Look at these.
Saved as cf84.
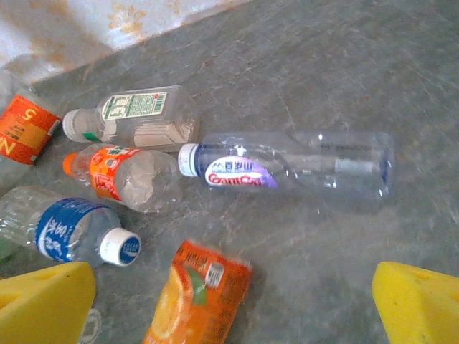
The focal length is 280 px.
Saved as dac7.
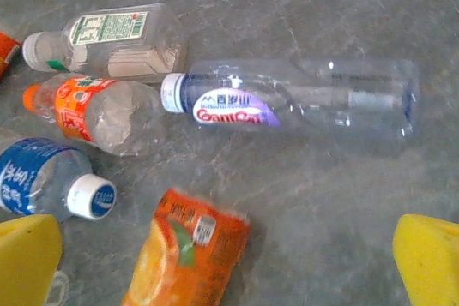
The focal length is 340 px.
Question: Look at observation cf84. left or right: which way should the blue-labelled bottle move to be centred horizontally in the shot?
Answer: left

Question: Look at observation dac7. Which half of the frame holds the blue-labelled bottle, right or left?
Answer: right

